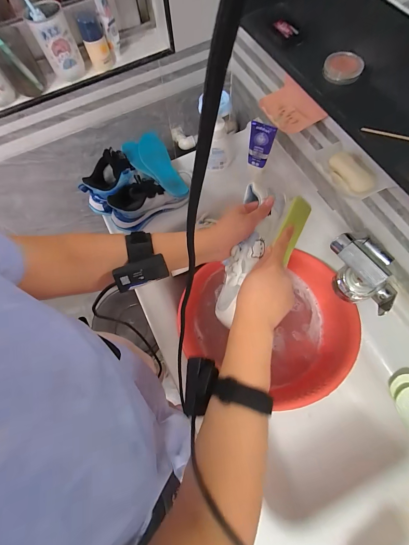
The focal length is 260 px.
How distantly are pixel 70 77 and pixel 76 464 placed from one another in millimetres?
770

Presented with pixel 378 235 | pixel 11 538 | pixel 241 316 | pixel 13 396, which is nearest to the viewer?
pixel 11 538

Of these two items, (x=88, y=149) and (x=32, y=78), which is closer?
(x=32, y=78)

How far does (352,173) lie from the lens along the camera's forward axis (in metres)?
0.488

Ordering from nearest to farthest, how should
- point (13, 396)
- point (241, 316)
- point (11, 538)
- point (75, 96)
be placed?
point (11, 538) → point (13, 396) → point (241, 316) → point (75, 96)

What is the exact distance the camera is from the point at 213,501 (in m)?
0.239

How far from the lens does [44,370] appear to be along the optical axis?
0.761 ft

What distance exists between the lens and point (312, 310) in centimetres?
62.0

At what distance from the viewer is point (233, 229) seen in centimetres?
39.7

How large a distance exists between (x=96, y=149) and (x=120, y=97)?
0.162m

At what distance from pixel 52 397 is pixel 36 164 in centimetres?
72.9

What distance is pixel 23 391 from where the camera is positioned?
0.207 metres

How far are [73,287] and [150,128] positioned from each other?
2.070ft

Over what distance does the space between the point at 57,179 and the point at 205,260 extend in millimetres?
652

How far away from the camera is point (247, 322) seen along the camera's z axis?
33.0 cm

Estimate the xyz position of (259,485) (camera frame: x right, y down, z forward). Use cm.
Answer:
(5.4, 20.7, 25.3)

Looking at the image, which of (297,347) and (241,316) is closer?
(241,316)

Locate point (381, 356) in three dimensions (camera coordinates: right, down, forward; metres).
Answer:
(0.372, 0.176, 0.550)

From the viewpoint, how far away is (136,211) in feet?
1.890

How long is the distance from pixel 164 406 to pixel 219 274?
0.330 meters

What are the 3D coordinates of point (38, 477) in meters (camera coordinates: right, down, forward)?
(-0.115, 0.142, 0.181)

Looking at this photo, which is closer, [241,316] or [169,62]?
[241,316]

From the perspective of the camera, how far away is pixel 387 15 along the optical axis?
40.5 centimetres
